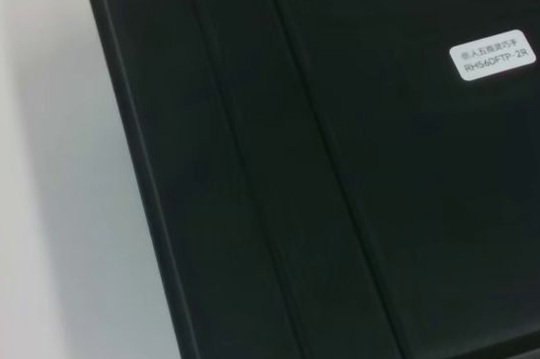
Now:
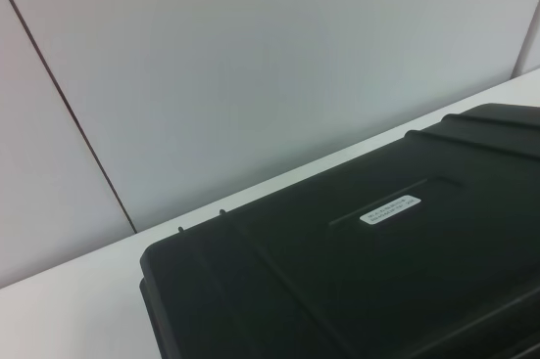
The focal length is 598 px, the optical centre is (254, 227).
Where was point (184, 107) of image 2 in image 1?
out of view
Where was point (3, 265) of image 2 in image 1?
out of view
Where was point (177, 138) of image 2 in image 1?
out of view
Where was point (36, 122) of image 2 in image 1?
out of view
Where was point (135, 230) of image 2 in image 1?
out of view
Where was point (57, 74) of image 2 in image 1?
out of view
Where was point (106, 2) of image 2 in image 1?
out of view
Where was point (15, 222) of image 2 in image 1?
out of view
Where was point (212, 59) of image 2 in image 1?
out of view
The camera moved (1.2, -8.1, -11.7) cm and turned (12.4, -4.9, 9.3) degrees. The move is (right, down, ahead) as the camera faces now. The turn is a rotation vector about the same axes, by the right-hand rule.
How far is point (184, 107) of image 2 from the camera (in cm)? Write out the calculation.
In image 1: out of view, so can't triangulate
Depth by eye ≈ 49.4 cm
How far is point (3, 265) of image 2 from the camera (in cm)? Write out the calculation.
In image 1: out of view, so can't triangulate
Depth by eye ≈ 54.2 cm
